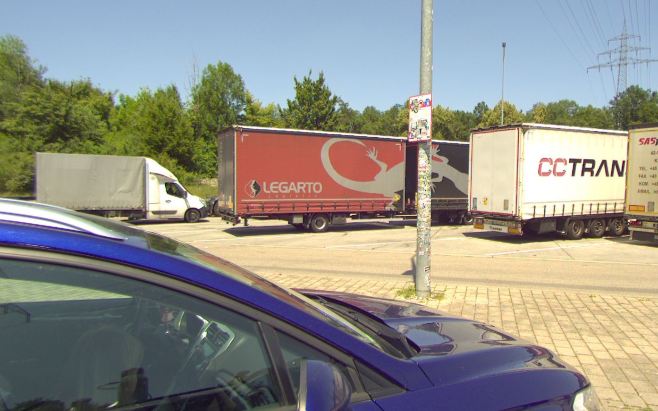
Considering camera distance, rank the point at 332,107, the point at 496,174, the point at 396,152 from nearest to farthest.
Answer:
the point at 496,174, the point at 396,152, the point at 332,107

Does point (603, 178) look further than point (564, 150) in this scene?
Yes

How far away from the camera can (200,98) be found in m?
41.4

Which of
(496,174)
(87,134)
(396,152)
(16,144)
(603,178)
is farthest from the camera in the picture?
(87,134)

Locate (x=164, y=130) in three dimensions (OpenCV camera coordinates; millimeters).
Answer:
(-12980, -5755, 37917)

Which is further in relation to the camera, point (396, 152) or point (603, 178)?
point (396, 152)

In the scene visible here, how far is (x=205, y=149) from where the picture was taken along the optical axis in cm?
4218

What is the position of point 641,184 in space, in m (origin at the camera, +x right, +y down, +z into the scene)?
(10.65, -0.68, 15.09)

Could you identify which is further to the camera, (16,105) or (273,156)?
(16,105)

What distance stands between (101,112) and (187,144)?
13.6 metres

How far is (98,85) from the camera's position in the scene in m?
50.9

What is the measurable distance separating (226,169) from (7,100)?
1209 inches

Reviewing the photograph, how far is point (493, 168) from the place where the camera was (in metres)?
16.4

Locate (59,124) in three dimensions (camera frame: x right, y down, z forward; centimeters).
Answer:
(-2116, -611, 3835)

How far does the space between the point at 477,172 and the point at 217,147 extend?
34.6 ft

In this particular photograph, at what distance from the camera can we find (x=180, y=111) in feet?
145

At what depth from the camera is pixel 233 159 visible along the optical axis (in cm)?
1758

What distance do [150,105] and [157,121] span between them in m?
1.45

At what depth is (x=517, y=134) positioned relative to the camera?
15.4 metres

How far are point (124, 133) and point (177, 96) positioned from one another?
816 centimetres

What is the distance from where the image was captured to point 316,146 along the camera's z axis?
19.0 metres

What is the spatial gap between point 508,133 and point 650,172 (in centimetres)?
483

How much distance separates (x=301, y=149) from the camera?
1868cm
